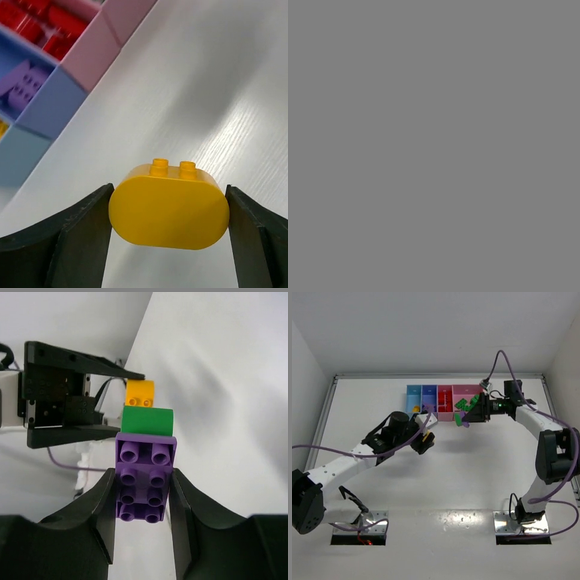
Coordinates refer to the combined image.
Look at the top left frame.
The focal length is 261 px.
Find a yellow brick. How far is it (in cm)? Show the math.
Position in the image: (168, 207)
Edge pixels: (110, 198), (229, 209)
Apparent size = sqrt((229 - 110)**2 + (209 - 198)**2) = 120 px
Real size ~ 6.1 cm
Distance = focal length * real size / apparent size = 261 * 6.1 / 120 = 13.3 cm
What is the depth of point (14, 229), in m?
0.309
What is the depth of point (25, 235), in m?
0.079
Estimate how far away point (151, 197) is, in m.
0.133
